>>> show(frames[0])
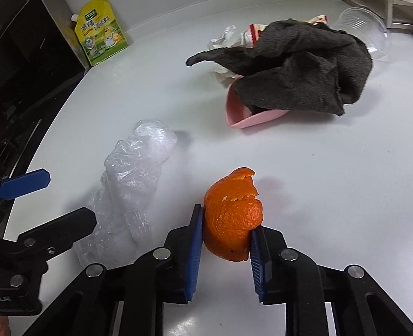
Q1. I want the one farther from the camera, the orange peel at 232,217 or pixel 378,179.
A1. Pixel 378,179

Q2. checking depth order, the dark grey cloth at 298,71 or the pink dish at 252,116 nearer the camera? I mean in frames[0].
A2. The dark grey cloth

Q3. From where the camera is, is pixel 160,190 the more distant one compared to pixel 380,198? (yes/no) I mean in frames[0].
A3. Yes

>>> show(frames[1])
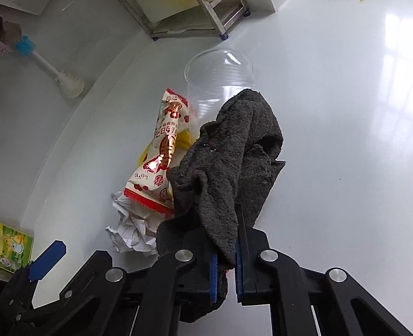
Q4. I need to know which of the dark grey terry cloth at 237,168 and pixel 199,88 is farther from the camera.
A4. Pixel 199,88

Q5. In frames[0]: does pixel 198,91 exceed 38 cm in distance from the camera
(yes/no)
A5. No

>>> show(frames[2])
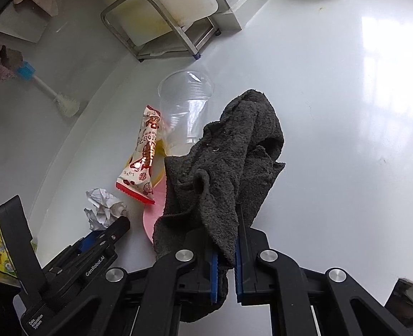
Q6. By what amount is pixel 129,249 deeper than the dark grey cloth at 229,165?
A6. About 14.1 cm

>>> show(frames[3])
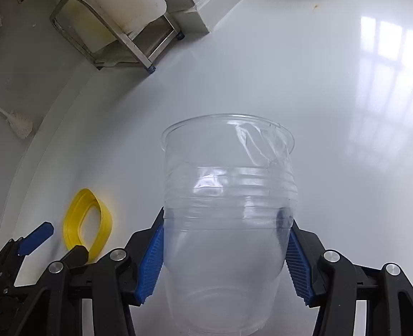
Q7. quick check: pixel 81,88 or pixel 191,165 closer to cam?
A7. Pixel 191,165

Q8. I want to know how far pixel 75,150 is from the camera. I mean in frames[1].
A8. About 39.4 cm

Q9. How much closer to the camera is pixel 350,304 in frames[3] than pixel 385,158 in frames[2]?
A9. 9.8 cm

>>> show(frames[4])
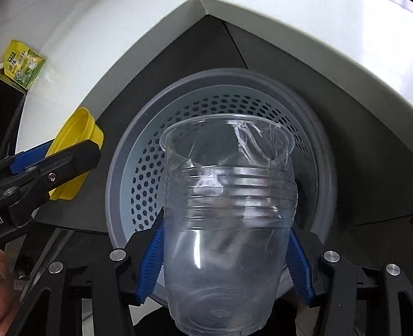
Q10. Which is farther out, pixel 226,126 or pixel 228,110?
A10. Pixel 228,110

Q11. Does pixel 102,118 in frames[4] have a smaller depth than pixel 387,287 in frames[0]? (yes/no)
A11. No

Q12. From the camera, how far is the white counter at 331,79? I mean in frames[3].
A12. About 15.5 cm

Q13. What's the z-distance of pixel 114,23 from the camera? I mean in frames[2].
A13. About 38.8 cm

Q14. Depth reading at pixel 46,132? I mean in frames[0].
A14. About 38.1 cm

